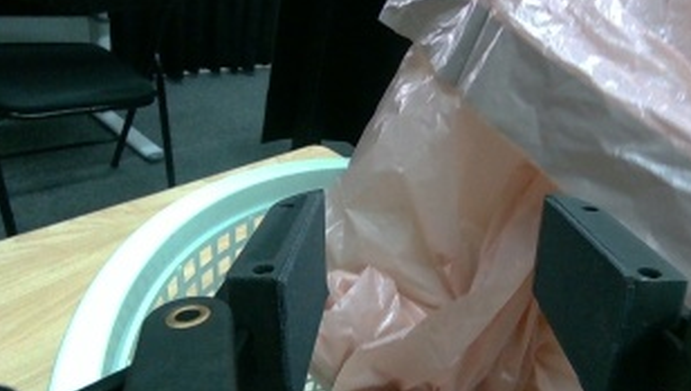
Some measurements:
Q1. How far into the scene is the surface at [61, 43], counting from the camera? Give it in feet. Number only.
A1. 4.9

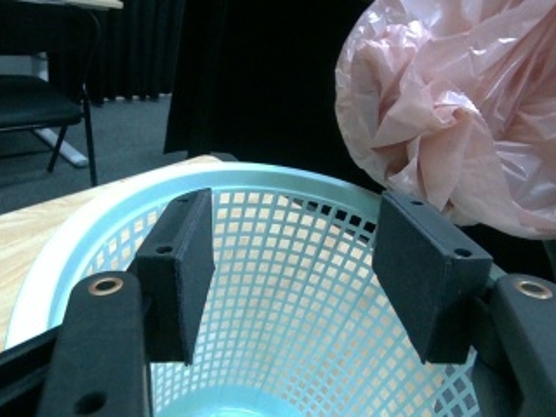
Q2. How far into the scene is the surface at [270, 384], counting from the camera? Give it in feet. Number only.
A2. 0.9

